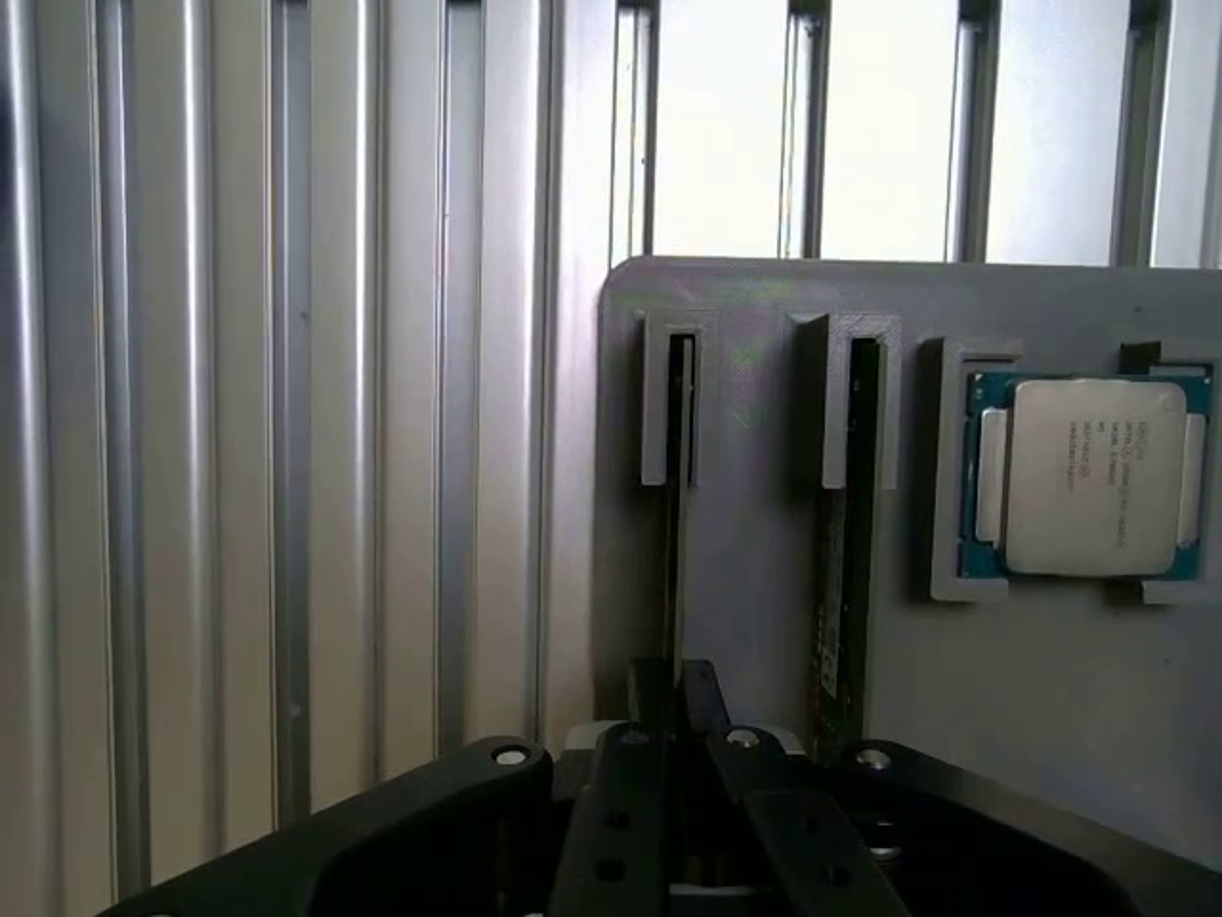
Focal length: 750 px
Prompt: Please work out how wide the silver processor chip is.
Response: ~3.7 cm

Prompt: distance from camera to the silver processor chip?
Response: ~15.7 cm

